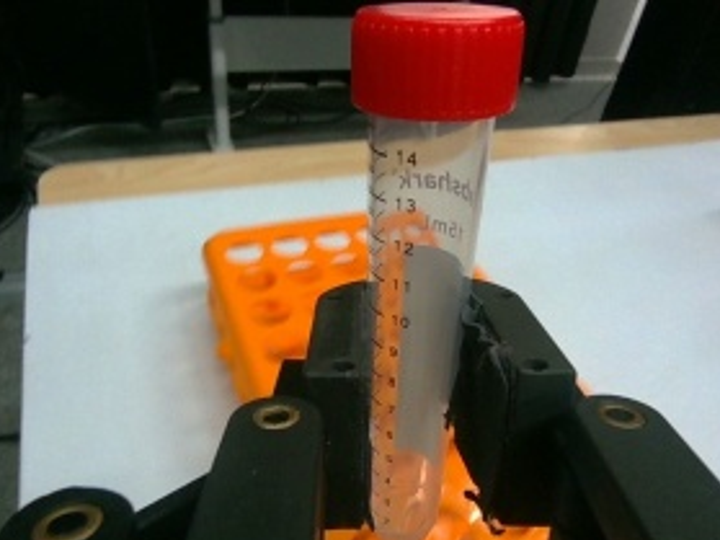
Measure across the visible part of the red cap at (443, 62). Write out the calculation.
Actual span ≈ 2.1 cm
Edge pixels: (352, 62), (520, 62)
Apparent span = 520 − 352 = 168 px
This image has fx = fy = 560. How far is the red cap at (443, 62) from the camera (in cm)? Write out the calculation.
Depth = focal length × actual span / apparent span = 560 × 2.1 / 168 = 7.0 cm
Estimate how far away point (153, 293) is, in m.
0.310
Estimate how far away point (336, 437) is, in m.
0.080
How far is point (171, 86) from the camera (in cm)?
204.2
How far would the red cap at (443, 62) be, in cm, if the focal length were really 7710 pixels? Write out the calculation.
Depth = focal length × actual span / apparent span = 7710 × 2.1 / 168 = 96.4 cm
